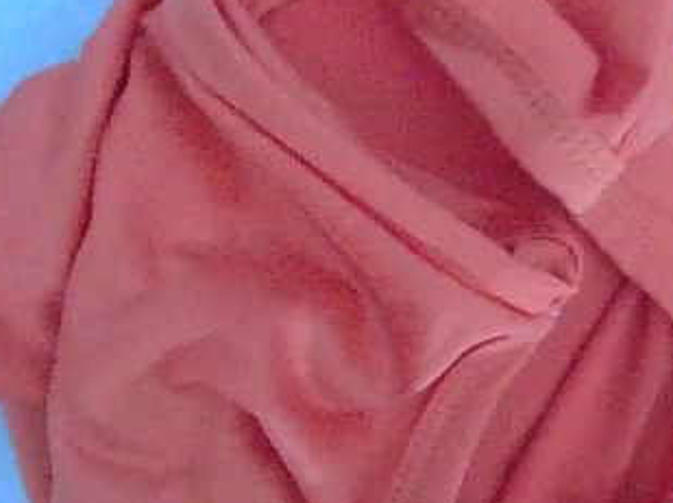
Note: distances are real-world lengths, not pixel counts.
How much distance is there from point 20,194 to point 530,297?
9.5cm

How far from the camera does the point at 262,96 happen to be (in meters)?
0.153

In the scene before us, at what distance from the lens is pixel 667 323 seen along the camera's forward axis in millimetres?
196

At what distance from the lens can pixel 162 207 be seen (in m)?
0.162

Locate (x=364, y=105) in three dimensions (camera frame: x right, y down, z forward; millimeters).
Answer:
(6, -29, 175)

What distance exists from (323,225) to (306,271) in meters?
0.010

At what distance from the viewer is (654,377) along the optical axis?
197 mm

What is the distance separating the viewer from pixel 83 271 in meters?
0.161

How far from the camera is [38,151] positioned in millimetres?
163

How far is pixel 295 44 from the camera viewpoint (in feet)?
0.565

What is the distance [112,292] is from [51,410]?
0.026 metres

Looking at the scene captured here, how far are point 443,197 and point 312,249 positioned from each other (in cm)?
3.0

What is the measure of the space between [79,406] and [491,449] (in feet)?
0.306

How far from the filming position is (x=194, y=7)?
0.154 m

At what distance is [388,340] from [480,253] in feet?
0.082

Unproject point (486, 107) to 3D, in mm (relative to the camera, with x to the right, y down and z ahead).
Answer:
(28, -27, 159)

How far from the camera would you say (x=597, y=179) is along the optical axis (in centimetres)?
16.0

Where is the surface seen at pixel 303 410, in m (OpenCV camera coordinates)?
(-0.006, 0.030, 0.164)
